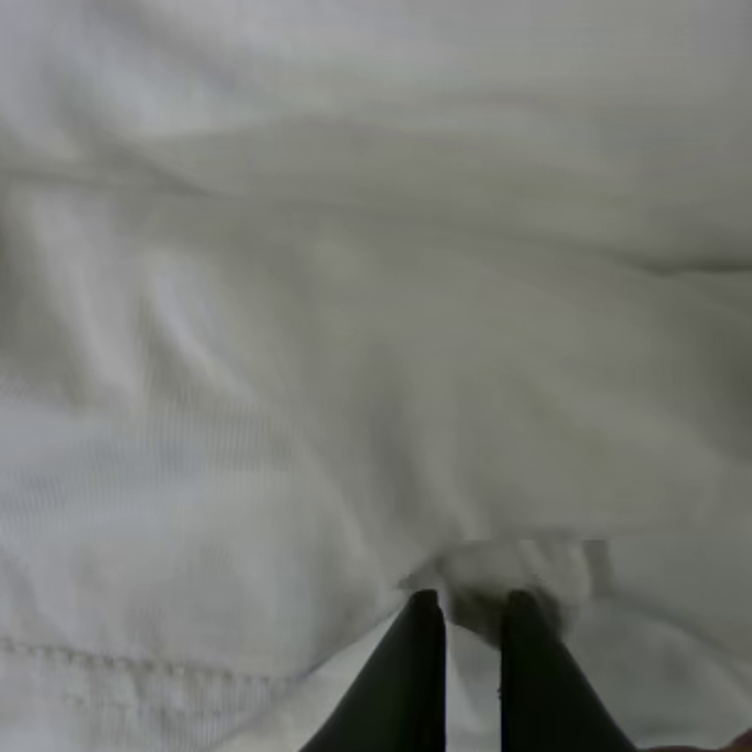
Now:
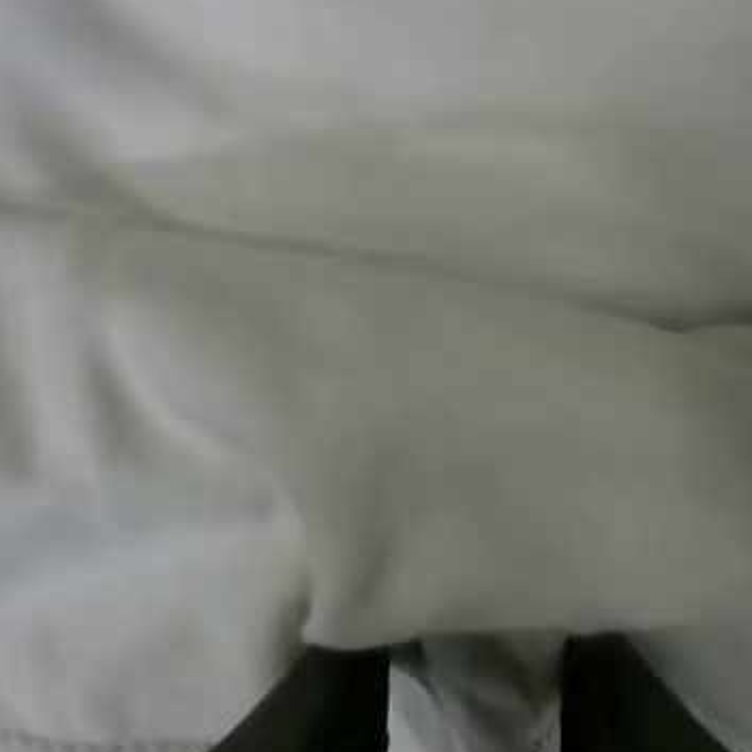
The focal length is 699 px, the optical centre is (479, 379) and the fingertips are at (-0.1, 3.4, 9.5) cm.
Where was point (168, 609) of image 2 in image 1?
[202, 534]
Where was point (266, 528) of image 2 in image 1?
[292, 458]
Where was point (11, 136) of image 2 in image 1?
[48, 114]
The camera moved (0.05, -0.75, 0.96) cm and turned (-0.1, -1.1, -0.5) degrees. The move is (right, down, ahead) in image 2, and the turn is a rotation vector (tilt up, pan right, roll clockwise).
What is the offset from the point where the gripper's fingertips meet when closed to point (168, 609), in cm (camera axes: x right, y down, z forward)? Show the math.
In image 1: (202, 534)
Lens distortion: small
With the camera's turn undone = (202, 534) rotated by (0.1, 1.1, 0.5) degrees = (216, 529)
Disparity in y = 529 - 609 = -80 px
Pixels from centre = 529 - 379 = 150 px
Depth = (focal length · move down - pixels from centre · move ahead) / disparity = (699 · (-0.75) - 150 · 0.96) / (-80) = (-524.25 - 144) / (-80) = -668.25 / (-80) = 8.4 cm
Right of the camera = (x - centre x) · depth / focal length = (168 - 479) · 8.4 / 699 = -3.7 cm
Down from the camera = (y - centre y) · depth / focal length = (609 - 379) · 8.4 / 699 = 2.8 cm
Offset = (right, down, depth) - fingertips = (-3.7, 2.8, 8.4) - (-0.1, 3.4, 9.5) = (-3.6, -0.6, -1.1) cm
Between the fingers? maybe
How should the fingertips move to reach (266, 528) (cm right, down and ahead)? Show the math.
In image 1: (292, 458)
Lens distortion: small
With the camera's turn undone = (292, 458) rotated by (0.1, 1.1, 0.5) degrees = (306, 455)
Disparity in y = 455 - 528 = -73 px
Pixels from centre = 455 - 379 = 76 px
Depth = (focal length · move down - pixels from centre · move ahead) / disparity = (699 · (-0.75) - 76 · 0.96) / (-73) = (-524.25 - 72.96) / (-73) = -597.21 / (-73) = 8.2 cm
Right of the camera = (x - centre x) · depth / focal length = (266 - 479) · 8.2 / 699 = -2.5 cm
Down from the camera = (y - centre y) · depth / focal length = (528 - 379) · 8.2 / 699 = 1.7 cm
Offset = (right, down, depth) - fingertips = (-2.5, 1.7, 8.2) - (-0.1, 3.4, 9.5) = (-2.4, -1.7, -1.3) cm
Between the fingers? no
